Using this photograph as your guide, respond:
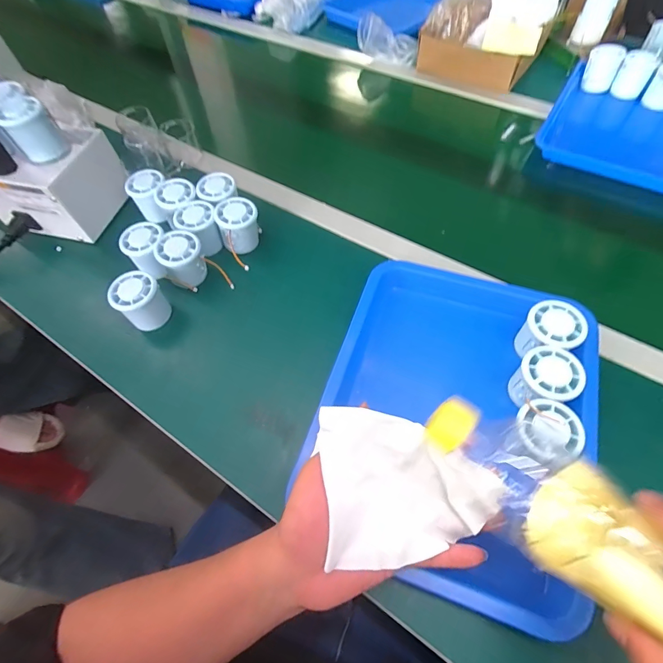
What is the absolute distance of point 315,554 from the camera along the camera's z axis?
0.890 feet

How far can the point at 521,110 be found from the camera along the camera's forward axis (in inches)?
27.45

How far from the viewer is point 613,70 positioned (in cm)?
69.6

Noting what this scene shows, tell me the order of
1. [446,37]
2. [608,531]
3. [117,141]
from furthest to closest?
[446,37] → [117,141] → [608,531]

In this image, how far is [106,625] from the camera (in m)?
0.297

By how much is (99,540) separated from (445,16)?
4.207ft

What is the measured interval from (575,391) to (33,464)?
1196 millimetres

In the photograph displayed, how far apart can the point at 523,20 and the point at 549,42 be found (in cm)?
15.0

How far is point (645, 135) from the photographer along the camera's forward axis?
715mm

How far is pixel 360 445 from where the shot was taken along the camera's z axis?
0.974 feet

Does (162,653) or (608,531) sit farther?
(162,653)

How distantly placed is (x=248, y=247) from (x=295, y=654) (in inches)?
18.42

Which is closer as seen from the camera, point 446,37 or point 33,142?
point 33,142

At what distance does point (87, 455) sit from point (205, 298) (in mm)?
818

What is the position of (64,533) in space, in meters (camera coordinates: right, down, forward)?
(-0.524, 0.397, 0.742)

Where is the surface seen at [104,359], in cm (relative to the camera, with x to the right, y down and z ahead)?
(-30.7, 3.8, 51.0)

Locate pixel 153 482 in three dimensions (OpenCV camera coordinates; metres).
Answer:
(-0.541, 0.459, 1.146)

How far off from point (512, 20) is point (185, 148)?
64.2cm

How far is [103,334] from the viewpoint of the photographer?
0.511 meters

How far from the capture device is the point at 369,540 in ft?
0.953

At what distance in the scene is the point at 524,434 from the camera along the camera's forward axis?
344 mm

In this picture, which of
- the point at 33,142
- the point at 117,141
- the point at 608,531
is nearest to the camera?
the point at 608,531
